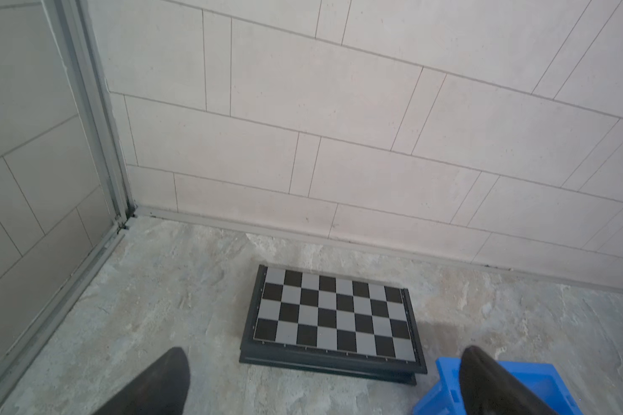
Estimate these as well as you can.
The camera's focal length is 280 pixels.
In this picture, how far from the camera is the black-and-grey checkerboard? Measure in centimetres. Round it. Tell me briefly.
Answer: About 40 cm.
Judging by the image, how wide do you think the black-and-grey checkerboard is? Measure in centimetres. Round it. Tell me briefly.
Answer: About 10 cm.
How long is the black-and-grey checkerboard physically? Measure in centimetres. Round it. Tell me briefly.
Answer: Roughly 22 cm at its longest.
